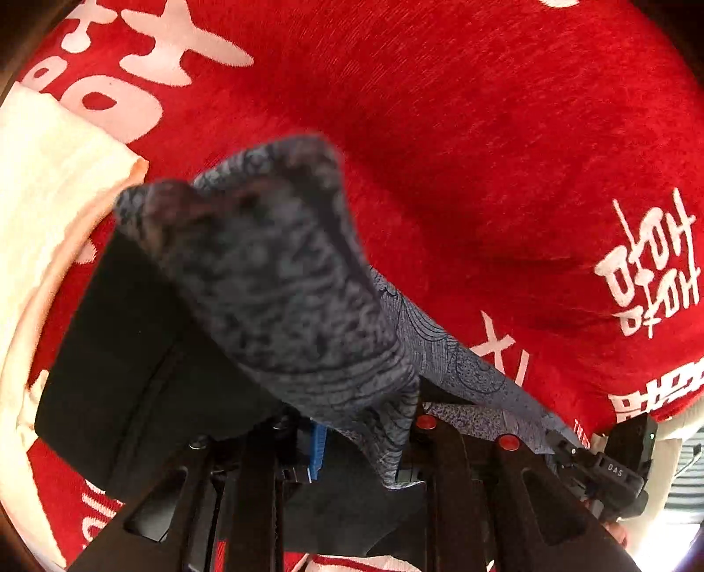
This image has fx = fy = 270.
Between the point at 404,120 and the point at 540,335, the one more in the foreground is the point at 404,120.
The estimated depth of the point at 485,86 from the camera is 9.1 cm.
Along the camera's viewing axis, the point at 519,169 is 12.5 cm out.
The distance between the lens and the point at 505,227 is 16.5 cm.
